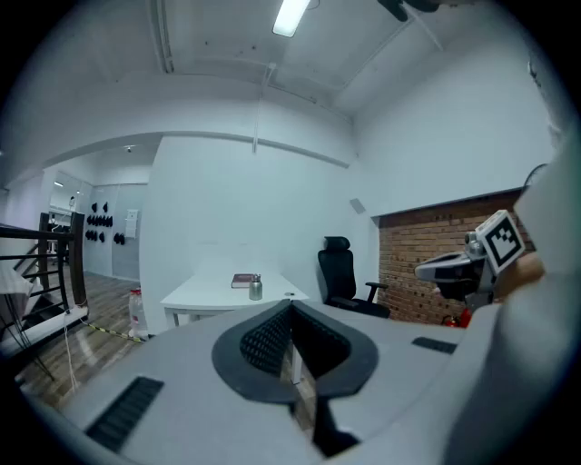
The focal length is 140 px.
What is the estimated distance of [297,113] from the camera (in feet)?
4.856

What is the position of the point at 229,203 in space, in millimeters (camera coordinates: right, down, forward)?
(-568, -275, 1198)

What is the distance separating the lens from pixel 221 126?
3.755 feet

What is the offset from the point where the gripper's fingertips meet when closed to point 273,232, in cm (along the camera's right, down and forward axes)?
(-17.0, -5.7, 121.6)

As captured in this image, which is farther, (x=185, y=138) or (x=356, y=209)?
(x=356, y=209)

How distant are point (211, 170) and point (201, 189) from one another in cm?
21.4

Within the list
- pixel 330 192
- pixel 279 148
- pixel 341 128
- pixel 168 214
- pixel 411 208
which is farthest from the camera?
pixel 341 128

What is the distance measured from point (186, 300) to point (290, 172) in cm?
145.0

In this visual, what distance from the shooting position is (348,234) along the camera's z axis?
5.397 ft

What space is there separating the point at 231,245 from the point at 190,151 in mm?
1061

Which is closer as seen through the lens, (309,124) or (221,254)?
(221,254)

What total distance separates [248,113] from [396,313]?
2.929 metres

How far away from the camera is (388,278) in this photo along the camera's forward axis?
1429 millimetres

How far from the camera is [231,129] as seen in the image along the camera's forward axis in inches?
46.52

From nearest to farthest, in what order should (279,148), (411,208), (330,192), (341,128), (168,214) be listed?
(168,214) → (411,208) → (279,148) → (330,192) → (341,128)

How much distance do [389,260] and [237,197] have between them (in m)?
1.859

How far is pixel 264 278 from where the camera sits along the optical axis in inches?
45.26

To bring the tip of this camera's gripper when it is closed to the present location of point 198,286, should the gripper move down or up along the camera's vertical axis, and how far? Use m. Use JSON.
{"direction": "down", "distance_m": 0.309}

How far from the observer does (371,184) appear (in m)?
1.565

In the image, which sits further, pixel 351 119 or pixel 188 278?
pixel 351 119

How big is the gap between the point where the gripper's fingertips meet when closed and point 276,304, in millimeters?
22

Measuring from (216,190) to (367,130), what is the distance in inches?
84.20

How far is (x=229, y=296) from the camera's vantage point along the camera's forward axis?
71.3 cm

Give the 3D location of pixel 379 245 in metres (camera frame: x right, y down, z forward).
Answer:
(1.165, 0.162, 1.618)

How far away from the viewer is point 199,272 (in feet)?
3.499

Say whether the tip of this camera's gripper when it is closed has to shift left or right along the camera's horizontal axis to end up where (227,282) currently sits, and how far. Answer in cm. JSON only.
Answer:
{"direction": "left", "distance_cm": 48.3}

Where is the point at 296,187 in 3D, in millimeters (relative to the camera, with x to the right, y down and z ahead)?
(66, -499, 1445)
